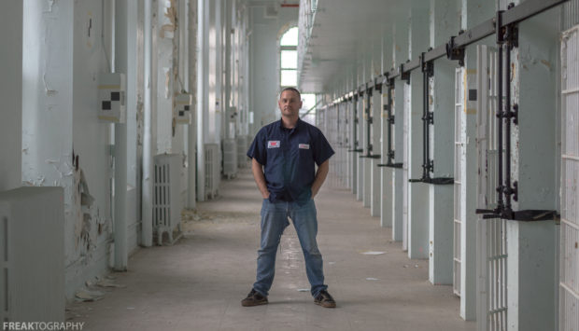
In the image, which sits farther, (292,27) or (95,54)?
(292,27)

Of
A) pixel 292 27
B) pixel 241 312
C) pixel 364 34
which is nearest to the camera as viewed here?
pixel 241 312

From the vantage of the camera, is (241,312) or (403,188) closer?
(241,312)

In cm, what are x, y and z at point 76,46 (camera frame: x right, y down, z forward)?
(-188, -106, 635)

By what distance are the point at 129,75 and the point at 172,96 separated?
7.63ft

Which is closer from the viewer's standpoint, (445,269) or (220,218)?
(445,269)

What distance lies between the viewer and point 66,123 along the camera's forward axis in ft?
20.4

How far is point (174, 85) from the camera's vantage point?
11.4 metres

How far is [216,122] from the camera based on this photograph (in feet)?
66.5

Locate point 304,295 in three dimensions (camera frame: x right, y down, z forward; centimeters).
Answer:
(14, 120, 663)

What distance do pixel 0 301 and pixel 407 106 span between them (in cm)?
608

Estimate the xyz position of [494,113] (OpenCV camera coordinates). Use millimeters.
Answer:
(1473, -376, 5168)

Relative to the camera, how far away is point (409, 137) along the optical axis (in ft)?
27.9

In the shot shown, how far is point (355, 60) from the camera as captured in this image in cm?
1603

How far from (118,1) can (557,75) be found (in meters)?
4.79

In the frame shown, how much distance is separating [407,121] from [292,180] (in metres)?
3.21

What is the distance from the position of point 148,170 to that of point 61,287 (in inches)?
190

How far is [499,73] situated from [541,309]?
4.93ft

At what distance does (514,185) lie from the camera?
4.59 meters

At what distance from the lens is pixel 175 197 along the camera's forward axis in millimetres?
9797

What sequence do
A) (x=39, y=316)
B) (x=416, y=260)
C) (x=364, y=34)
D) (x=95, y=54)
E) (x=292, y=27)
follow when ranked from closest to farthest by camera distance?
(x=39, y=316), (x=95, y=54), (x=416, y=260), (x=364, y=34), (x=292, y=27)

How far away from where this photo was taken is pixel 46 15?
6125mm

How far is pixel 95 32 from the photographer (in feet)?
23.2
